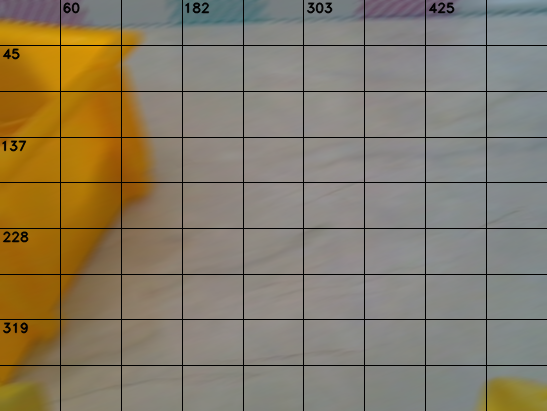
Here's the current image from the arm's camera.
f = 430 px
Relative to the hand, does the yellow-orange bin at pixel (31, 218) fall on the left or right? left
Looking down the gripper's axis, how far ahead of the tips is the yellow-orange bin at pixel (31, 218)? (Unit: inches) 3.2
